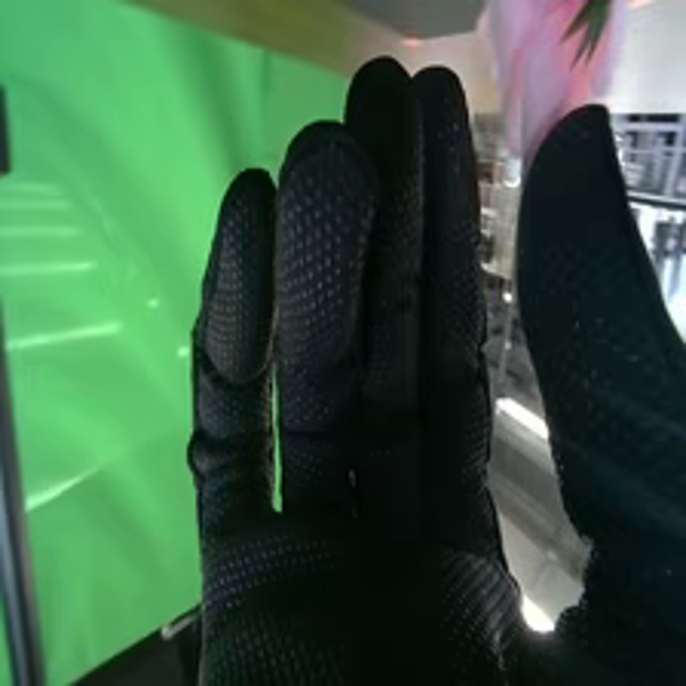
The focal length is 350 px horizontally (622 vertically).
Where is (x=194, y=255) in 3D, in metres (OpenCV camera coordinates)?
(-0.454, -0.143, 1.030)

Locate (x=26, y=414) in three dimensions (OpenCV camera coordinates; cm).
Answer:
(-72.6, 9.5, 77.7)

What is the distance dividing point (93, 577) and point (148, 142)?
26.54 inches

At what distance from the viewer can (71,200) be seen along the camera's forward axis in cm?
79.0

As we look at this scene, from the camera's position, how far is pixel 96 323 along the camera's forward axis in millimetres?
857

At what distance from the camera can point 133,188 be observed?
2.882 feet

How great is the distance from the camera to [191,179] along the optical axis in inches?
38.92

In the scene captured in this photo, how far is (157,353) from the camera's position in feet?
3.23

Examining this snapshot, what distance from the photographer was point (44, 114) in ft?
2.42

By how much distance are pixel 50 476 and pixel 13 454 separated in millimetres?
746

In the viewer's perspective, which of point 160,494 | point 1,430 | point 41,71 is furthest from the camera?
point 160,494

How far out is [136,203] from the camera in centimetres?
89.0

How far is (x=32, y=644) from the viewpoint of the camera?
11.00 inches

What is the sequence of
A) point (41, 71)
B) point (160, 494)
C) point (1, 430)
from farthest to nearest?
point (160, 494)
point (41, 71)
point (1, 430)

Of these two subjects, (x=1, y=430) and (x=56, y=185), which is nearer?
(x=1, y=430)

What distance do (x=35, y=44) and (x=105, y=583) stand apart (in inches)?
30.21

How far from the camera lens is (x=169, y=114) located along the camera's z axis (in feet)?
3.01

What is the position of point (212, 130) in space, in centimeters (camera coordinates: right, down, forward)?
(-39.1, -34.8, 101.0)

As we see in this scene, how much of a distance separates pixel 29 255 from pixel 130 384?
27.4 centimetres

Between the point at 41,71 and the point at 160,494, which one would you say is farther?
the point at 160,494

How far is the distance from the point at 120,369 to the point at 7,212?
0.966 ft

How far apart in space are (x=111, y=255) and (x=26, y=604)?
2.367 feet
